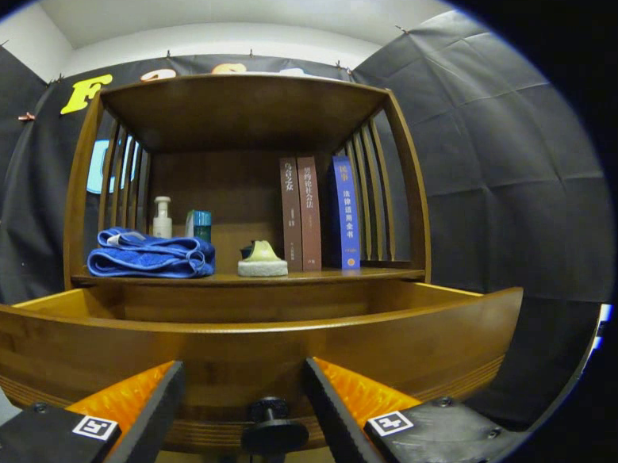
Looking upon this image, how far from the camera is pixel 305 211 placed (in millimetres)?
525

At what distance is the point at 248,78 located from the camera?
1.170ft

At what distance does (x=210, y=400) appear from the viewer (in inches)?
4.85

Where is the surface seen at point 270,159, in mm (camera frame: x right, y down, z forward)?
(-97, -227, 685)

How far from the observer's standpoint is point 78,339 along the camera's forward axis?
0.103 metres

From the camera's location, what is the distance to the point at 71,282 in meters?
0.234

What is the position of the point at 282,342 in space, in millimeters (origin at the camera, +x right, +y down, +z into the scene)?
(-13, 75, 140)

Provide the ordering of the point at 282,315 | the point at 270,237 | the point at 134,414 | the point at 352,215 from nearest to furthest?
the point at 134,414, the point at 282,315, the point at 352,215, the point at 270,237

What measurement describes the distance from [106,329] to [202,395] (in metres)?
0.079

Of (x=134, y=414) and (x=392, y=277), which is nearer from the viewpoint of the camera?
(x=134, y=414)

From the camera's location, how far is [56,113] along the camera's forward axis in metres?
0.710

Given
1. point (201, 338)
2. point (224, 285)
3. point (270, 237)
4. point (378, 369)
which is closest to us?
point (201, 338)

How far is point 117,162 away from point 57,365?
1.533 ft

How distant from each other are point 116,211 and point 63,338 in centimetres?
38.3

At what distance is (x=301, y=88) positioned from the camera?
401mm

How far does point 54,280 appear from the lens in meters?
0.680

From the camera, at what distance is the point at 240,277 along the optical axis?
32.9cm

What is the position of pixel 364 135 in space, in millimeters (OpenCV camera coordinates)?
(136, -246, 545)

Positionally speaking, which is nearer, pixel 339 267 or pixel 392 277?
pixel 392 277

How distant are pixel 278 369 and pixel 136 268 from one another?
0.250 m

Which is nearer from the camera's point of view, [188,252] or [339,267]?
[188,252]

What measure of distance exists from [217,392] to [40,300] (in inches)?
8.85

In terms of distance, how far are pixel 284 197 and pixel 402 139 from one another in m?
0.268
